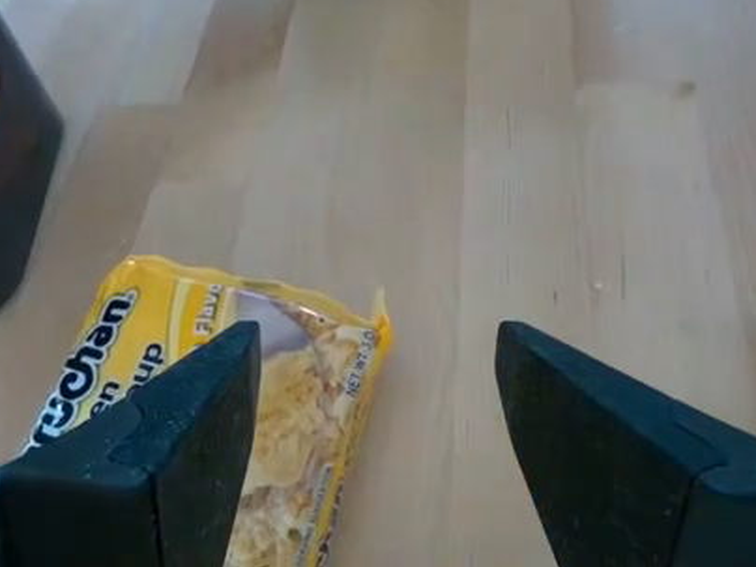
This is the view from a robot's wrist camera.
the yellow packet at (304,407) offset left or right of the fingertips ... Left: 1.5 cm
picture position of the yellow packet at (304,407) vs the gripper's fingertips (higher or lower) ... Lower
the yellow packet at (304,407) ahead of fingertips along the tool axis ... 6.3 cm
